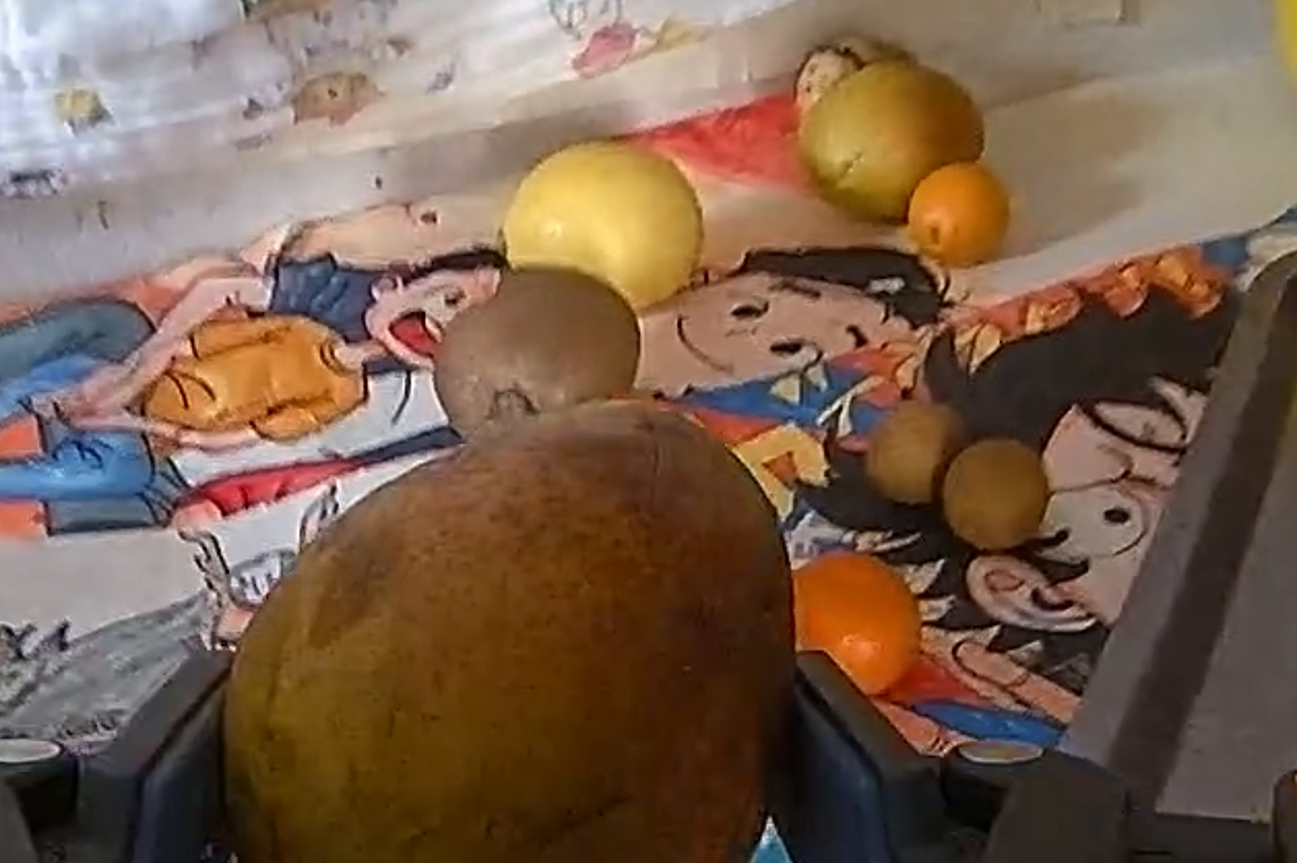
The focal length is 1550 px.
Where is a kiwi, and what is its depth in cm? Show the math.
Pixel: (556, 339)
Edge pixels: (434, 372), (634, 312)
Apparent span = √((634 − 434)² + (372 − 312)²) = 209 px
True span ≈ 5.6 cm
Depth = focal length × true span ÷ apparent span = 1550 × 5.6 ÷ 209 = 41.5 cm
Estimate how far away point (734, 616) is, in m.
0.118
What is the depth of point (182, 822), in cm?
10.6
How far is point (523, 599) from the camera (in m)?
0.111
